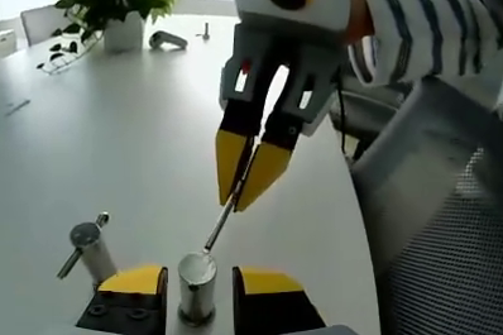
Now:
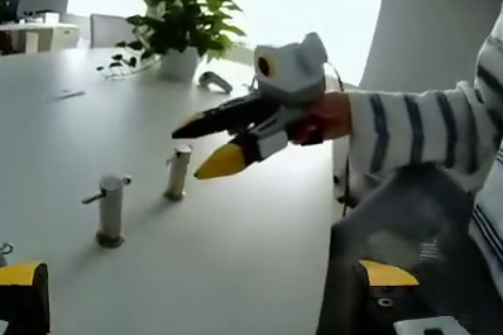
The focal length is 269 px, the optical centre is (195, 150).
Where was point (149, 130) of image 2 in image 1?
[113, 115]
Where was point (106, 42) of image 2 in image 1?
[42, 35]
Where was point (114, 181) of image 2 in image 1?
[88, 230]
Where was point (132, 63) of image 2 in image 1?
[73, 49]
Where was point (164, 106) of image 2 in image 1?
[120, 82]
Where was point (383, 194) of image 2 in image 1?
[400, 126]
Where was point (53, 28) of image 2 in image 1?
out of view
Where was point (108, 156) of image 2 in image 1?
[74, 168]
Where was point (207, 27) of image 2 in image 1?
out of view
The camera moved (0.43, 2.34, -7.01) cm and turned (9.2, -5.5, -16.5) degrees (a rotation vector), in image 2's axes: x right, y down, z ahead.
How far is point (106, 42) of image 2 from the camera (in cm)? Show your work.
In image 1: (42, 35)
Lens distortion: too large to triangulate
Depth by eye ≈ 159.9 cm
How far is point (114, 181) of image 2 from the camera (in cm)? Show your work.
In image 1: (88, 230)
Lens distortion: too large to triangulate
Depth by eye ≈ 21.4 cm
